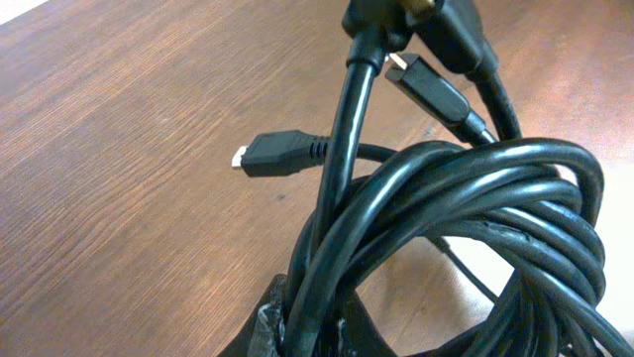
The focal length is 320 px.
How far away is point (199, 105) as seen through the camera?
0.323 m

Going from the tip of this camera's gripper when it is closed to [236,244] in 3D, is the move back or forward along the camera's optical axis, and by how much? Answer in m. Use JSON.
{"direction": "forward", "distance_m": 0.181}

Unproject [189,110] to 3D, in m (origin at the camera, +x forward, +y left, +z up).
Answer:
(0.319, 0.127, 0.068)

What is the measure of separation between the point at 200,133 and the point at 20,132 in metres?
0.157

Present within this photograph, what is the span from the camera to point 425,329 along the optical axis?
270 millimetres

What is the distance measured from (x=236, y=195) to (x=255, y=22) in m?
0.216

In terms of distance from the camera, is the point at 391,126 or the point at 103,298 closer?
the point at 103,298

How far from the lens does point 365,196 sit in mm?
76

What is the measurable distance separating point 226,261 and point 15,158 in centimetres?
20.7

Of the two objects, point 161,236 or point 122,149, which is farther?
point 122,149

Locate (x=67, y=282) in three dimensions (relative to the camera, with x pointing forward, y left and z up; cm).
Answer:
(24.8, 19.5, -8.0)

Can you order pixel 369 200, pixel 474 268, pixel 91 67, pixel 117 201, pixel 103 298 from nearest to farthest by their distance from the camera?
1. pixel 369 200
2. pixel 103 298
3. pixel 117 201
4. pixel 474 268
5. pixel 91 67

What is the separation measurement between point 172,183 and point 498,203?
271 millimetres

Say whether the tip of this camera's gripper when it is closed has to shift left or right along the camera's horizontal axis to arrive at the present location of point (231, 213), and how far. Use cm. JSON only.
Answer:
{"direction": "left", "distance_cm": 7.6}

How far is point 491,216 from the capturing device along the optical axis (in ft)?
0.301

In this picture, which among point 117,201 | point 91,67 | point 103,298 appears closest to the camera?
point 103,298

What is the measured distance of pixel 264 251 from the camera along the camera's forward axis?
27.7 centimetres

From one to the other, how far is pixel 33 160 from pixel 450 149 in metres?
0.346

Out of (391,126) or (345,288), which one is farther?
(391,126)

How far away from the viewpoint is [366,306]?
0.271 m

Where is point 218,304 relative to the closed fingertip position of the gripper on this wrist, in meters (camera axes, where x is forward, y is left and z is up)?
(0.161, 0.078, -0.067)

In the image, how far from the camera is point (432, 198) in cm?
8.1

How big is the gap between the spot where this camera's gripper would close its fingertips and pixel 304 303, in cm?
2.4

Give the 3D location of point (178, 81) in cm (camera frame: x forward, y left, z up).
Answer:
(33.1, 14.3, 10.1)

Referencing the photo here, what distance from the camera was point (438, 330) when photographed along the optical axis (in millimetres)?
271

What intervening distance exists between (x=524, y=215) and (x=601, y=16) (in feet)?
1.893

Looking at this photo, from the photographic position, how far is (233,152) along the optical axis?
0.309 m
